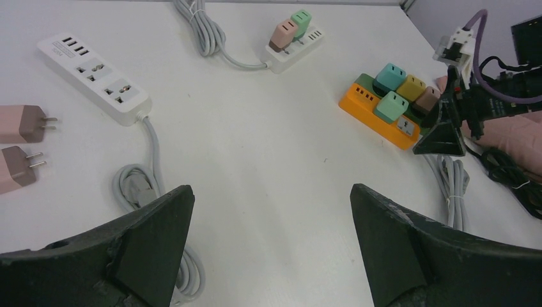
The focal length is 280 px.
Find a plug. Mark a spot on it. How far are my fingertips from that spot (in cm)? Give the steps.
Where the fingertips would meet: at (271, 189), depth ≈ 14.9 cm
Plug: at (23, 118), depth ≈ 31.8 cm
Ahead = object depth − fingertip depth = 31.8 − 14.9 = 16.9 cm
Right of the fingertips ≈ -29.1 cm
Down from the fingertips ≈ -6.0 cm
Total distance = √(ahead² + right² + down²) = √(16.9² + (-29.1)² + (-6.0)²) = 34.2 cm
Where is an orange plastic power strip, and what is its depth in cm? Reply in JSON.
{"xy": [358, 102], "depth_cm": 50.6}
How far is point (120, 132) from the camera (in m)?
0.372
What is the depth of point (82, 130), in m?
0.358
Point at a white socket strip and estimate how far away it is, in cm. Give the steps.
Position in the image: (112, 91)
Opposite edges: (47, 39), (142, 115)
Apparent size = √((142 − 47)² + (115 − 39)²) = 122 px
Real size ≈ 16.8 cm
Distance from the camera = focal length × real size ÷ apparent size = 280 × 16.8 ÷ 122 = 38.6 cm
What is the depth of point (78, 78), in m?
0.361
